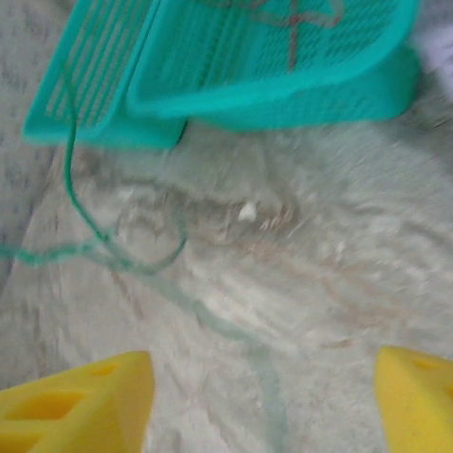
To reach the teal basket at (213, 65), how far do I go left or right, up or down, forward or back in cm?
left: 4.8 cm, up: 6.1 cm and forward: 34.9 cm

